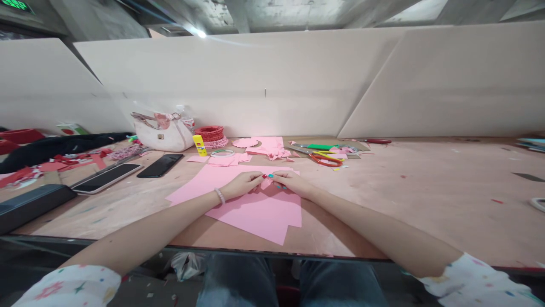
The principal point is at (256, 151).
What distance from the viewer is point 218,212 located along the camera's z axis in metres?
0.294

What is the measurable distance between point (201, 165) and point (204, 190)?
145 millimetres

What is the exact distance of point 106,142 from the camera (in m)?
0.689

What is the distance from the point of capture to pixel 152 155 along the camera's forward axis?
0.565 metres

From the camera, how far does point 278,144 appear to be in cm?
61.3

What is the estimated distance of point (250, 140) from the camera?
0.687 metres

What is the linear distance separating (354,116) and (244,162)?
1.826ft

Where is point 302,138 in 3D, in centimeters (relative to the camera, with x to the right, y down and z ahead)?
(23.3, -8.9, 67.4)

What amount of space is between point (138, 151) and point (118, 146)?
199 mm

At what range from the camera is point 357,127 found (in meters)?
0.651

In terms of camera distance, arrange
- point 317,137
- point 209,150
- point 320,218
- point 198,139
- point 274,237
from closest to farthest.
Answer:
point 274,237 < point 320,218 < point 198,139 < point 209,150 < point 317,137

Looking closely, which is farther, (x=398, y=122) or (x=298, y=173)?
(x=398, y=122)

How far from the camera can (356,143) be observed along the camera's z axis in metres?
0.642

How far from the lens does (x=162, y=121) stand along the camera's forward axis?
0.558 meters

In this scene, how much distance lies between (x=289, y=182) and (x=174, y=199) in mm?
296

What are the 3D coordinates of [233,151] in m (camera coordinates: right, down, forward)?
(-0.098, -0.004, 0.571)

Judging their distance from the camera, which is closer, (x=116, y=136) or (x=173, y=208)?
(x=173, y=208)

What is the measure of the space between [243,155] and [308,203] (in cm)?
31.6

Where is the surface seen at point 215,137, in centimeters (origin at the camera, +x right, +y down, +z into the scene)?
(-18.4, -8.9, 60.2)

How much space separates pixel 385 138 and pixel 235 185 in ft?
2.808

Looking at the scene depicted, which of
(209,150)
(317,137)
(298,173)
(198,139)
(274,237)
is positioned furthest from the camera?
(317,137)

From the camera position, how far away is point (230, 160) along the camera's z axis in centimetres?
50.6

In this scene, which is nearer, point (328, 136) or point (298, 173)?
point (298, 173)
